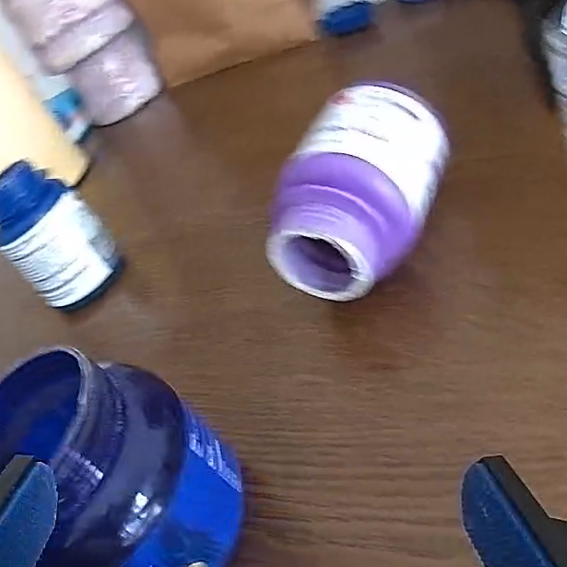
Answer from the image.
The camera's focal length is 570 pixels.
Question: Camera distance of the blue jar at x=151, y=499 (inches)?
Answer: 5.9 inches.

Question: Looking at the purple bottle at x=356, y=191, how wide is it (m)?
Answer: 0.062 meters.

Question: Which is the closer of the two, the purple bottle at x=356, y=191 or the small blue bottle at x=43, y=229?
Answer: The purple bottle.

